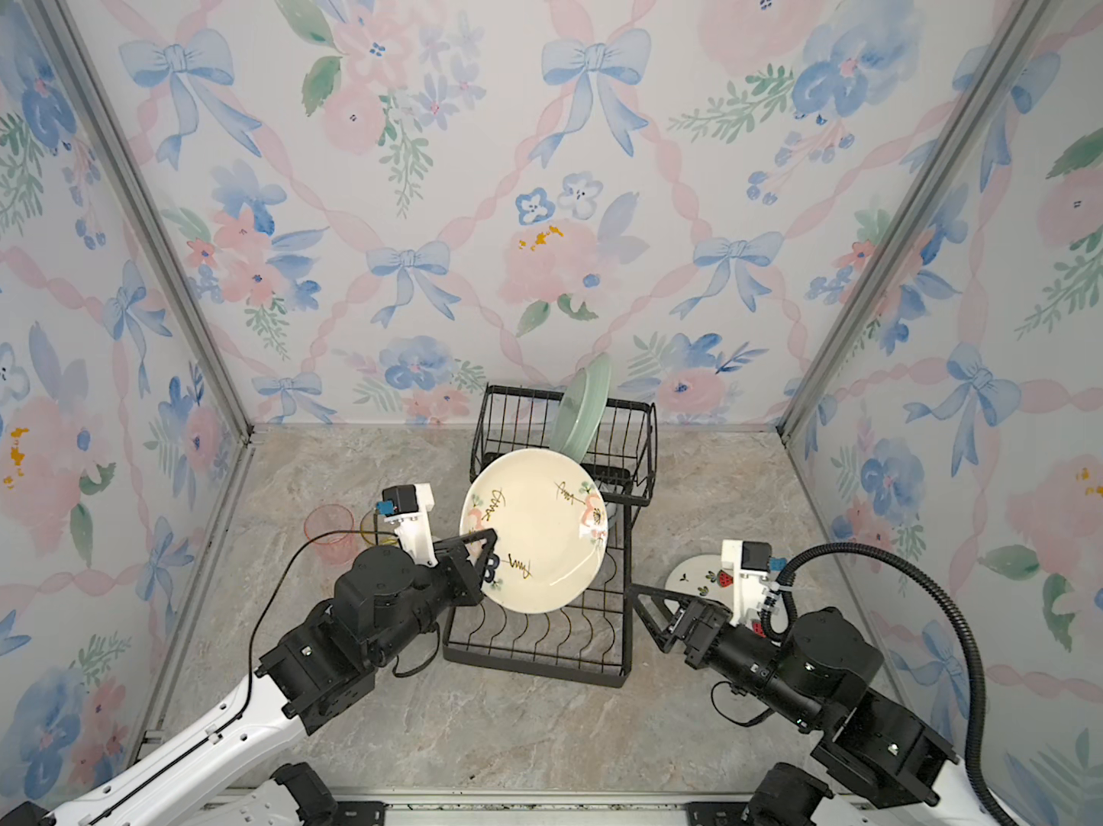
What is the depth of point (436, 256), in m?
0.977
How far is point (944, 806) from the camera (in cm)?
46.9
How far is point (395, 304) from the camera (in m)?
1.044
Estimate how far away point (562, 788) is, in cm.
79.4
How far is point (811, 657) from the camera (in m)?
0.482
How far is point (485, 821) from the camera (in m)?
0.770
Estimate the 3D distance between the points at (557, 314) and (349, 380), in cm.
43.7
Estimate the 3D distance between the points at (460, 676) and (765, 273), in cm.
86.1
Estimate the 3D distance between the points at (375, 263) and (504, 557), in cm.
59.4
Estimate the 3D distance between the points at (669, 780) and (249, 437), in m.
1.026
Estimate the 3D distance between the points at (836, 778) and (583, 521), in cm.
35.8
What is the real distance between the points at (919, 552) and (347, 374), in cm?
105.4
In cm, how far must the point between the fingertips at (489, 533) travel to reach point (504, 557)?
3.4
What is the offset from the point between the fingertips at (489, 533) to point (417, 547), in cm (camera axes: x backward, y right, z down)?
8.0, -7.7, 0.9
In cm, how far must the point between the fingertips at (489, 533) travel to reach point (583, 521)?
12.5
